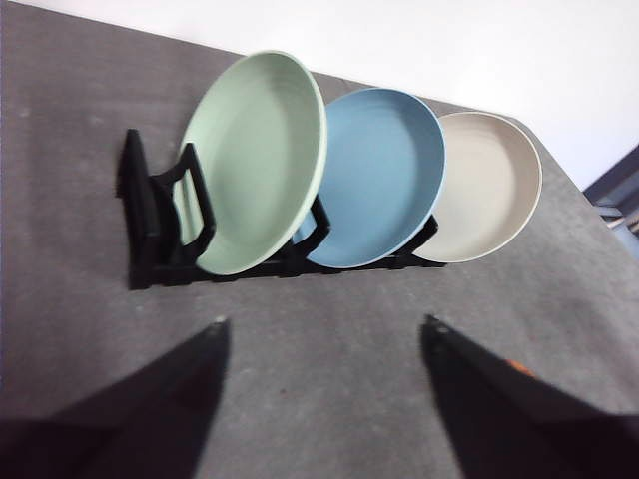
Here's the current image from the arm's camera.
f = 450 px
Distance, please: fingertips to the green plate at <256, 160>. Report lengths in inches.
12.7 inches
